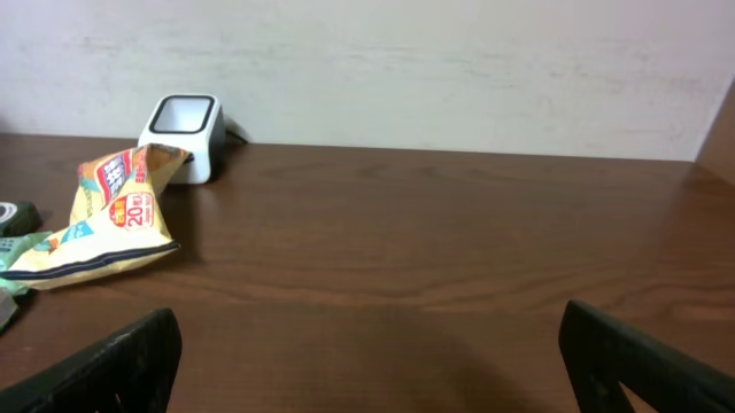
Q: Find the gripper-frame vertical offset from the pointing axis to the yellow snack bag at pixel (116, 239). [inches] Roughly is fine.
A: Down by 3 inches.
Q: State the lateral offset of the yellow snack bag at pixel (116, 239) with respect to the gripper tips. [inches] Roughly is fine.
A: Left by 8 inches.
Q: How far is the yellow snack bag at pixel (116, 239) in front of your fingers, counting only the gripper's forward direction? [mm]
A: About 191 millimetres.
